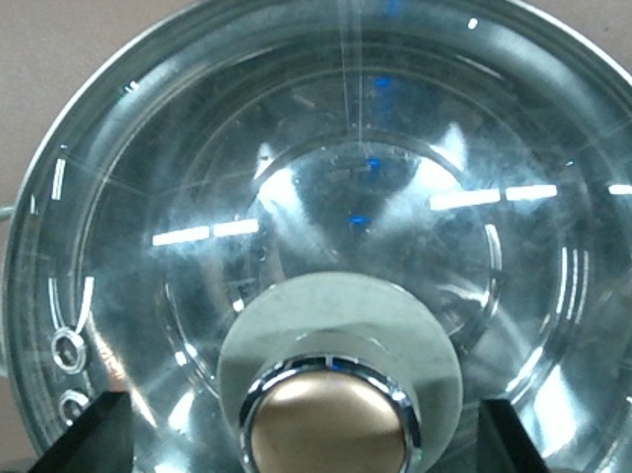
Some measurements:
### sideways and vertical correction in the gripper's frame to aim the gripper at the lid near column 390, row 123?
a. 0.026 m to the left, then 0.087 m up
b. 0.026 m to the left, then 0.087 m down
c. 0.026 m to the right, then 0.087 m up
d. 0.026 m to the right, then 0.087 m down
c

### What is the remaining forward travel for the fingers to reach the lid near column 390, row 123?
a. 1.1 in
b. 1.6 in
b

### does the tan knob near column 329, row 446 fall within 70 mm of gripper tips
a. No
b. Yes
b

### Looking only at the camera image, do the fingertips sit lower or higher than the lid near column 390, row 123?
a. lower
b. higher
a

